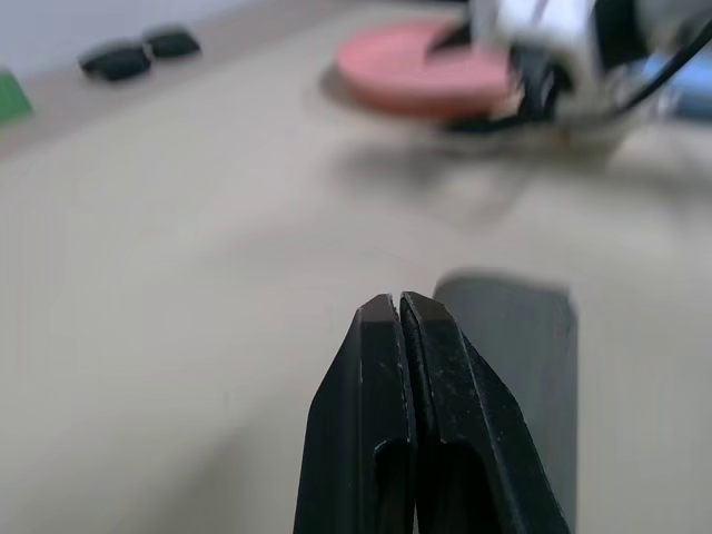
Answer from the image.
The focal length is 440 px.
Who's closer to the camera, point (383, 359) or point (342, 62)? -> Point (383, 359).
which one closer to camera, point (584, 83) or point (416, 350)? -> Point (416, 350).
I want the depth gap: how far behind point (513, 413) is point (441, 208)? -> Approximately 19.9 cm.
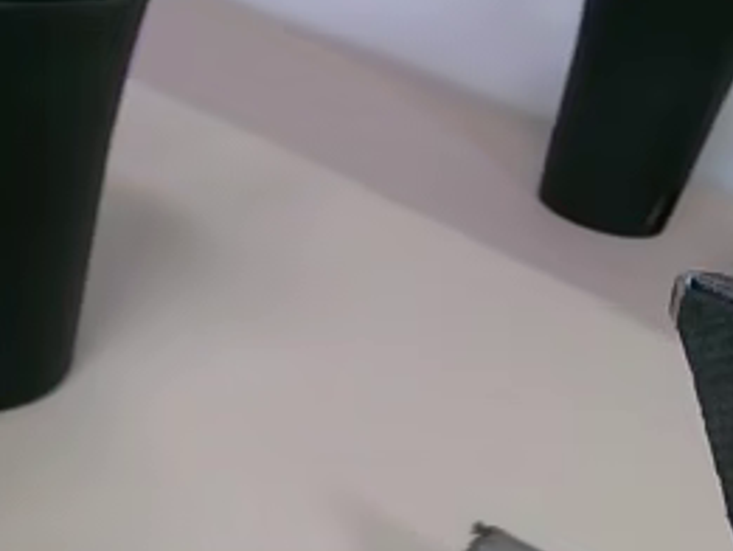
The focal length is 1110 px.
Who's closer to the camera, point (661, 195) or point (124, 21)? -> Point (124, 21).
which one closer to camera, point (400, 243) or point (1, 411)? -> Point (1, 411).
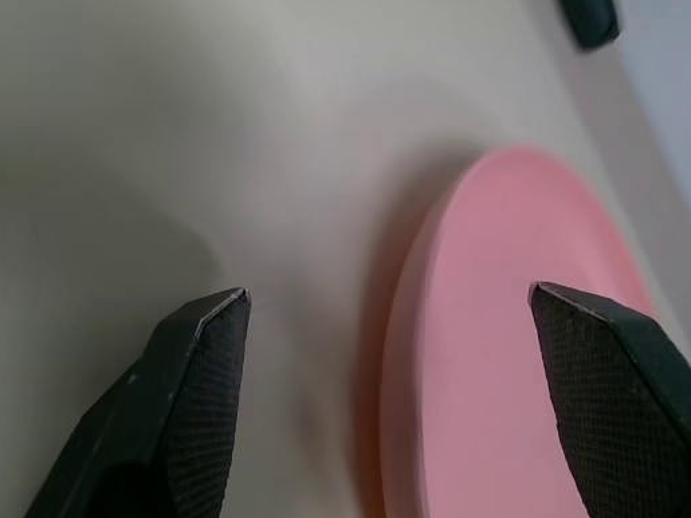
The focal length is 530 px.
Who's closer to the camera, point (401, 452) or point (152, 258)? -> Point (152, 258).
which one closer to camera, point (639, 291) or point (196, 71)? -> Point (196, 71).
